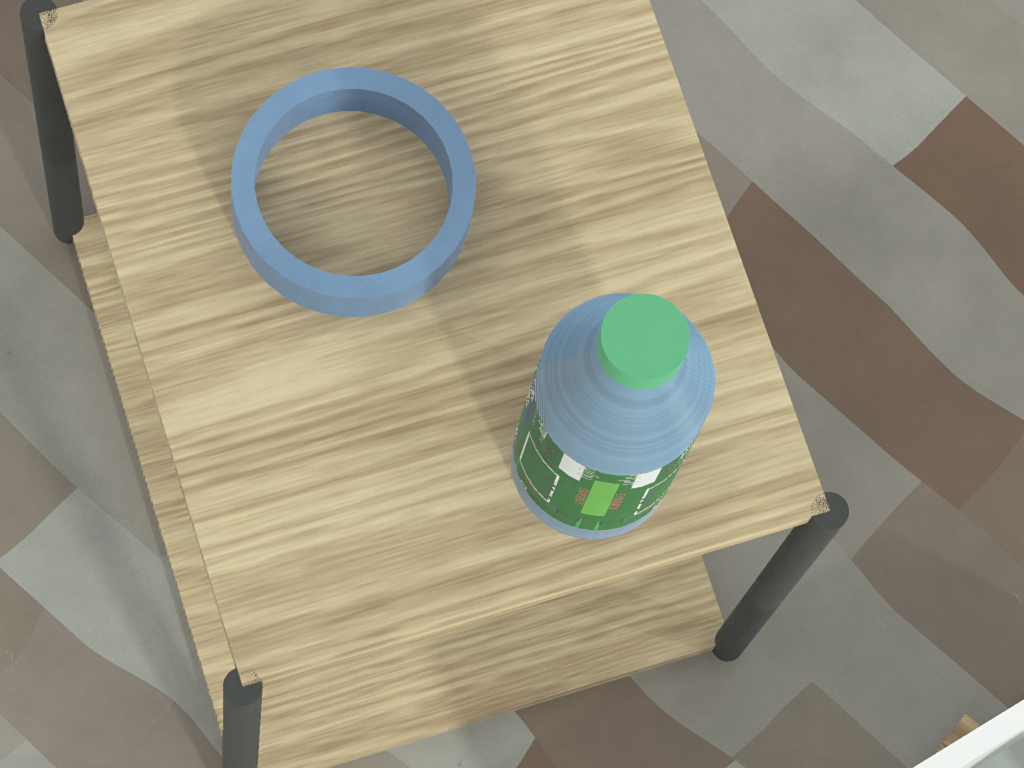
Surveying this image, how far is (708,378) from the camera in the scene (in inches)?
44.13

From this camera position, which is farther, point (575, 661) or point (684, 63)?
point (684, 63)

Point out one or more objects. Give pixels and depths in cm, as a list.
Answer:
- bottle [611, 414]: 110.1 cm

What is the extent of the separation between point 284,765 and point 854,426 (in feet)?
1.03

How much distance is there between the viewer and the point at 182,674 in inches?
57.66

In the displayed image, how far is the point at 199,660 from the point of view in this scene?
146.2cm

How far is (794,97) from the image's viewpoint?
1.57 m

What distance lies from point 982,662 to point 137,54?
506 mm

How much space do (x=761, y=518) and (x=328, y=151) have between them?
22.1cm

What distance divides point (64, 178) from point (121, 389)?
112mm

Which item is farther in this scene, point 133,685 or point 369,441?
point 133,685

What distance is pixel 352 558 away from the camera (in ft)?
3.99

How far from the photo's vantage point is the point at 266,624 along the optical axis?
120.6 centimetres

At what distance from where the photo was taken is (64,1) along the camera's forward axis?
5.083ft

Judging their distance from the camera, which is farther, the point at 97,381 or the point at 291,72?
the point at 97,381

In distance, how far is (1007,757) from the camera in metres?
1.48

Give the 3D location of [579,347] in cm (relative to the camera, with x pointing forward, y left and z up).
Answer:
(110.4, -2.3, 1.3)

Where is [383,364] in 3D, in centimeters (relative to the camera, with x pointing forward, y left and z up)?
(123.8, 4.9, 0.7)
